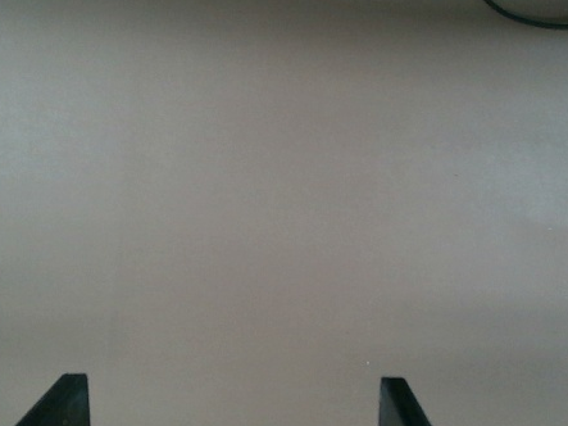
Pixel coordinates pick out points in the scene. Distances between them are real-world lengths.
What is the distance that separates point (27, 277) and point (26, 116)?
185mm

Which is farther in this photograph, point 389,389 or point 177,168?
point 177,168

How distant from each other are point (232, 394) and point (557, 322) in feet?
1.275

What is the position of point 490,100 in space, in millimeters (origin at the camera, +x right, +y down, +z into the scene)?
(240, -131, 580)

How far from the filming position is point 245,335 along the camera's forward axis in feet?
1.877

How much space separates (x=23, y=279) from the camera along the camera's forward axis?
1.834 feet

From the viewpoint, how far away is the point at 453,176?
580 millimetres

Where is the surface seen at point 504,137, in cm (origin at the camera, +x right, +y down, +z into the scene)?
(25.7, -8.8, 58.2)

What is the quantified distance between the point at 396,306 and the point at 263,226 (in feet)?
0.590

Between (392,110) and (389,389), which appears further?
(392,110)

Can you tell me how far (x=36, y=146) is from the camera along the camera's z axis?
557 mm

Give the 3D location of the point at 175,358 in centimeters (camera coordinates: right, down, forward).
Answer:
(-12.5, 16.7, 56.9)

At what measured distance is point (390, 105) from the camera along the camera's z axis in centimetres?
57.5

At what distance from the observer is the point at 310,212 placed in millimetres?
573

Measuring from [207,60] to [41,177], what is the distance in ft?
0.760

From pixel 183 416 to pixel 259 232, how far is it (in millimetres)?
229

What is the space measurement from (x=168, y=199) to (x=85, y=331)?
0.179 m

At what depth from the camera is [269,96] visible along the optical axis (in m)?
0.568

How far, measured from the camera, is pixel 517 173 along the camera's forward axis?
0.583 m

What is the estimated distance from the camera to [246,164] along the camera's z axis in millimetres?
568
